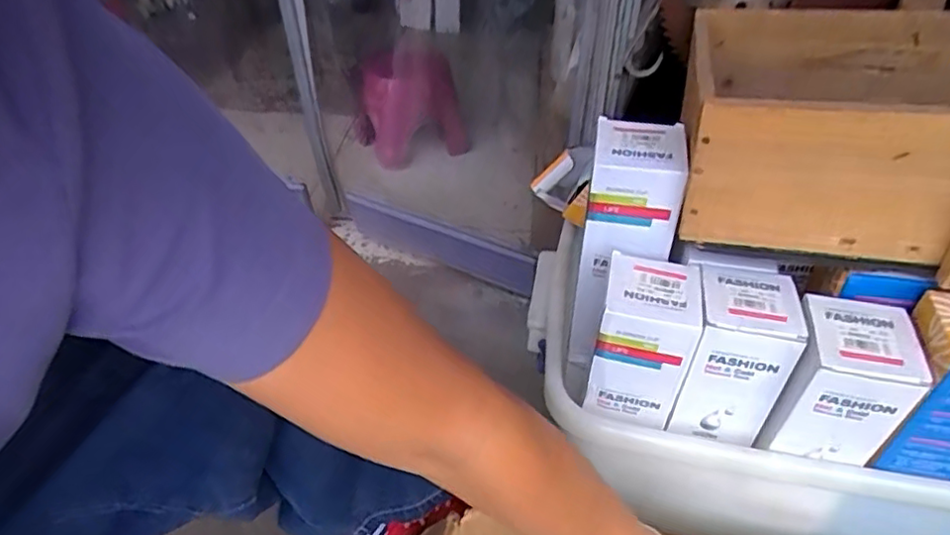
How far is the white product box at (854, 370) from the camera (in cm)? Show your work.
Endpoints: (881, 304), (829, 461)
Physical size ~ 13.8 cm
Apparent size = sqrt((881 - 829)**2 + (461 - 304)**2) = 165 px
Focal length ~ 630 px
Depth = focal length * physical size / apparent size = 630 * 13.8 / 165 = 52.7 cm
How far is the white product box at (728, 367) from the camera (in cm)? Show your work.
Endpoints: (759, 270), (723, 442)
Physical size ~ 15.7 cm
Apparent size = sqrt((759 - 723)**2 + (442 - 270)**2) = 176 px
Depth = focal length * physical size / apparent size = 630 * 15.7 / 176 = 56.2 cm
